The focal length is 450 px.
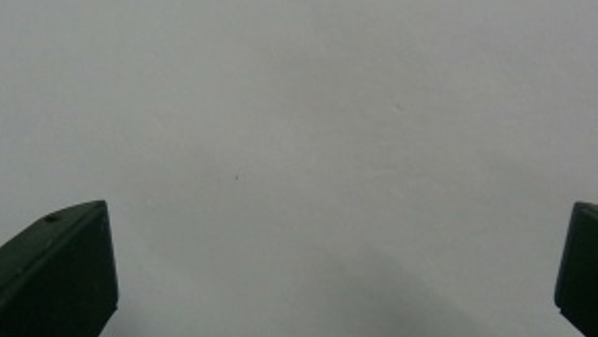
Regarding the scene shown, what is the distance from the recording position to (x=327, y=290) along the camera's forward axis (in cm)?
13.9

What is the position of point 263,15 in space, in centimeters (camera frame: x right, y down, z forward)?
(-1.4, -6.0, 18.0)

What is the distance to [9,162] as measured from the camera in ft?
0.520

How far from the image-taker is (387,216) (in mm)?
148

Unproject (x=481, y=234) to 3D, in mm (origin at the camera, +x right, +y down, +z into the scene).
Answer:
(59, 21, 144)

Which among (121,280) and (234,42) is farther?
(234,42)

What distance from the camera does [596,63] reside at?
6.61 inches

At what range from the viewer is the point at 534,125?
6.25 inches

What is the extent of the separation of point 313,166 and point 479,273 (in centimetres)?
6.3

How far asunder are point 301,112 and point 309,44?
0.030 meters

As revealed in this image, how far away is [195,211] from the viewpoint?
150mm

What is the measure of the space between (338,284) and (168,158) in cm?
7.3

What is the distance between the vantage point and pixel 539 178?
0.151m

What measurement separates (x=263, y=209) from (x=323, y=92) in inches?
1.94

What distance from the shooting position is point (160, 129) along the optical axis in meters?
0.162

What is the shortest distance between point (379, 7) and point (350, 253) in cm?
9.9

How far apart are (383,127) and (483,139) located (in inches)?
1.35

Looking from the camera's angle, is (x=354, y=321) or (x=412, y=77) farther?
(x=412, y=77)

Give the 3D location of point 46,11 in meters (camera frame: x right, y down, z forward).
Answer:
(-0.103, -0.064, 0.185)

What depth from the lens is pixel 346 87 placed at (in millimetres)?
166
